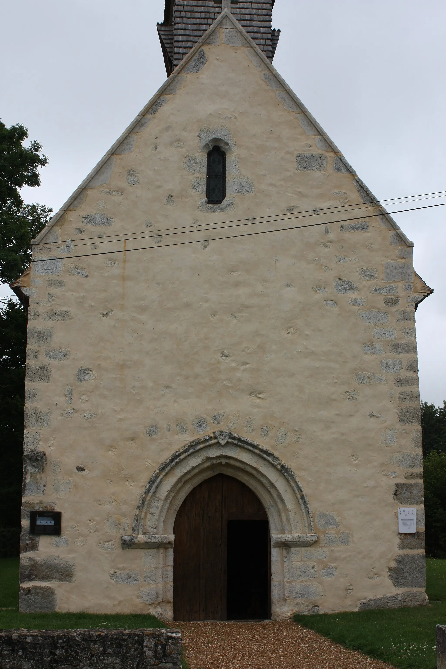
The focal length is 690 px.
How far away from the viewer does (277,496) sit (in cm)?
861

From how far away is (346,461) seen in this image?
866 centimetres

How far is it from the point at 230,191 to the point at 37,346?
3.27 m

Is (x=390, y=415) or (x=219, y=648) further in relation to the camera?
(x=390, y=415)

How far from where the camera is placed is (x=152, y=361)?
880 centimetres

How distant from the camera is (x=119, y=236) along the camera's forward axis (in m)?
9.10

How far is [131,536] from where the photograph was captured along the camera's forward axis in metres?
8.27

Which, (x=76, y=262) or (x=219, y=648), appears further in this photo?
(x=76, y=262)

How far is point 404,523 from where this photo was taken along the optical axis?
337 inches

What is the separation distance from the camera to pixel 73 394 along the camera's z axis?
866 centimetres

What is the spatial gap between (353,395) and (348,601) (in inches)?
98.9

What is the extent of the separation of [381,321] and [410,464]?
1.87 meters

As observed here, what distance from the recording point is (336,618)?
8.01 metres

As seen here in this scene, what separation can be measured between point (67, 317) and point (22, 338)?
9.71 m

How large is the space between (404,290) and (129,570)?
4985 mm

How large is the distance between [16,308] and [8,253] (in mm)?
2576

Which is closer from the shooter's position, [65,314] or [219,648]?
[219,648]

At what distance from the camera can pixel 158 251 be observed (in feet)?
29.9

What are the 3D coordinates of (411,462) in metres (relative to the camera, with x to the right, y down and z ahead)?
(2.38, 1.61, 8.71)

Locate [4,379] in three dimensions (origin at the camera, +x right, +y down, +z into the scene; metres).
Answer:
(-5.76, 1.20, 18.16)

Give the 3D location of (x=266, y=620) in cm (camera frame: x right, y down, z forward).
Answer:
(53, 348, 838)
